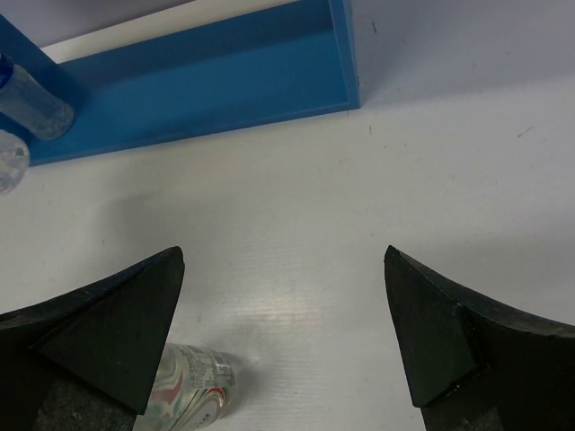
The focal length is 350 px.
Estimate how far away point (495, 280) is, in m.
0.296
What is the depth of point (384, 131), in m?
0.382
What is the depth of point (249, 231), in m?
0.378
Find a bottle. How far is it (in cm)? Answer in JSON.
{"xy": [27, 102], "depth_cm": 45.8}
